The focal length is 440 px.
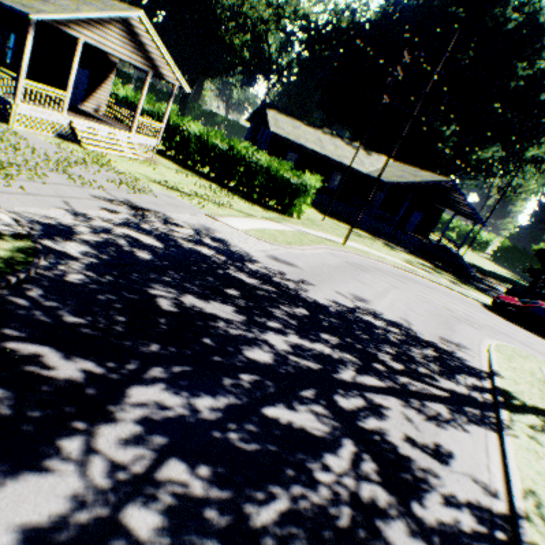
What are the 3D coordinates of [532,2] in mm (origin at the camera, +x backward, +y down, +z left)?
(-54528, -29253, -27885)

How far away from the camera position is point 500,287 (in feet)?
148

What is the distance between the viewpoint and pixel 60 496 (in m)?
4.07

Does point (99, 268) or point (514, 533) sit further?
point (99, 268)

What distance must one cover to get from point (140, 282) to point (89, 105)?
2294 centimetres

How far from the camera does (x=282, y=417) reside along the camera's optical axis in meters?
7.24

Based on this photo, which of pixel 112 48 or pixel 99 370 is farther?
pixel 112 48

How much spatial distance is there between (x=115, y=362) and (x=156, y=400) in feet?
3.24

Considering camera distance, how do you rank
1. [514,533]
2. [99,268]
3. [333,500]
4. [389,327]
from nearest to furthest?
[333,500] → [514,533] → [99,268] → [389,327]

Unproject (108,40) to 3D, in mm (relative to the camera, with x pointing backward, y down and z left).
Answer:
(-21198, -11029, 7943)

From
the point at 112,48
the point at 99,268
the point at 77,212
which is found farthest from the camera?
the point at 112,48

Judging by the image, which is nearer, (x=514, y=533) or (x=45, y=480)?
(x=45, y=480)

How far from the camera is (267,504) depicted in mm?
5283

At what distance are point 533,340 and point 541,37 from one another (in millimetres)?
44556

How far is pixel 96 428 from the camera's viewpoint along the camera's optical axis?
5132mm

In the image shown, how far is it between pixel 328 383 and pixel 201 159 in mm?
24802

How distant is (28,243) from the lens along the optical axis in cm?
878

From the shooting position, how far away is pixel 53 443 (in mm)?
4630

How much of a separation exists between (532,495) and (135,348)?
7.82 m

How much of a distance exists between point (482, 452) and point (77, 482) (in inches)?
333

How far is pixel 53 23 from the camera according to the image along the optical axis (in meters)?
18.5

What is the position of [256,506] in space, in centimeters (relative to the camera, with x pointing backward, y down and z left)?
(-518, 289, 21)

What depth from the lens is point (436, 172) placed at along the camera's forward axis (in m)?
62.5
